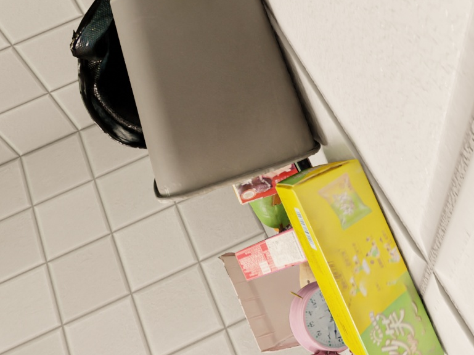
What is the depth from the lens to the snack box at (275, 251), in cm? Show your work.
Opposite edges: (241, 268), (300, 244)
True size across the line of sight ≈ 10.4 cm
Size in pixels = √((300 - 241)² + (268 - 244)²) = 64 px
Focal length ≈ 570 px
Depth = focal length · true size / size in pixels = 570 · 10.4 / 64 = 92.6 cm
